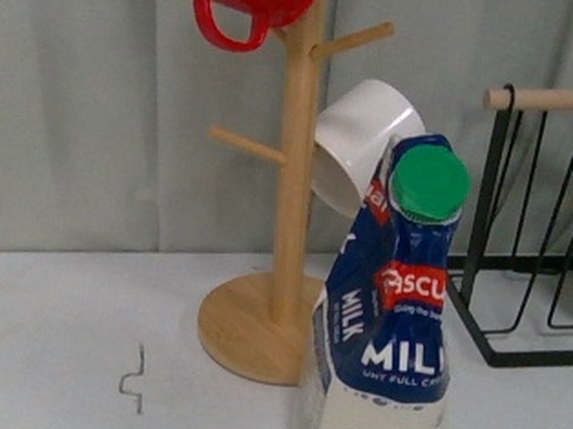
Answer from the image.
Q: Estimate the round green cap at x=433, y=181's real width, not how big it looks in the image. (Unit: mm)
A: Best guess: 30 millimetres.
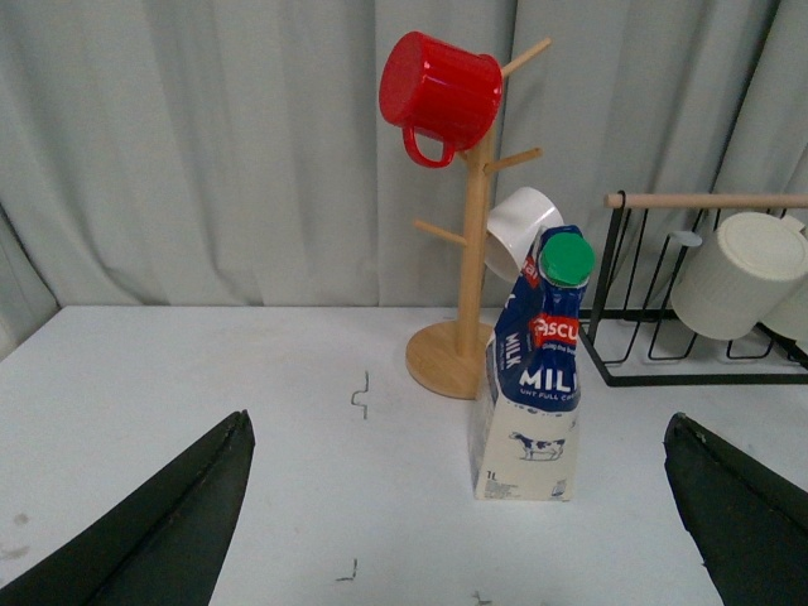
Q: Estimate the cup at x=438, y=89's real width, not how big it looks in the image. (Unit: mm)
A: Best guess: 90 millimetres.
